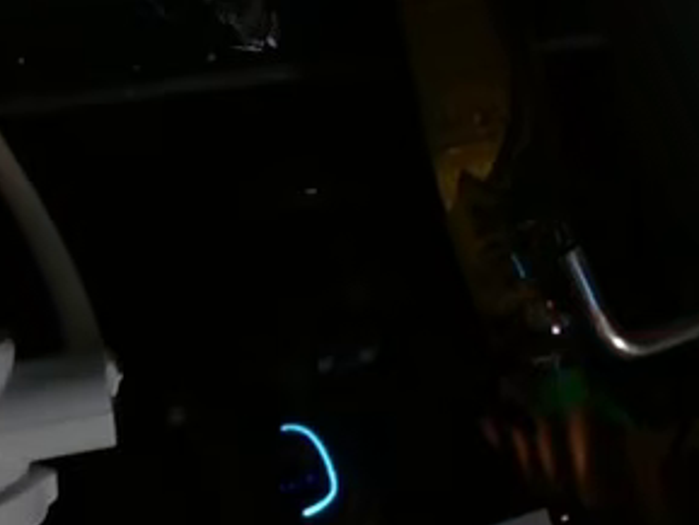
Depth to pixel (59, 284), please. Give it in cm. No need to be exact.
Somewhere near 36 cm.
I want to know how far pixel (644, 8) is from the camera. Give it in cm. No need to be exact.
Looks like 40 cm.
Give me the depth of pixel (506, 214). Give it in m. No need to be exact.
About 0.49 m.
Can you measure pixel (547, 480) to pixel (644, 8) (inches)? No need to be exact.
I get 10 in.
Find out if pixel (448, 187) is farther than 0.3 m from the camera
Yes.
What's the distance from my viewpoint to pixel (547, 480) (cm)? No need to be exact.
I'd estimate 52 cm.
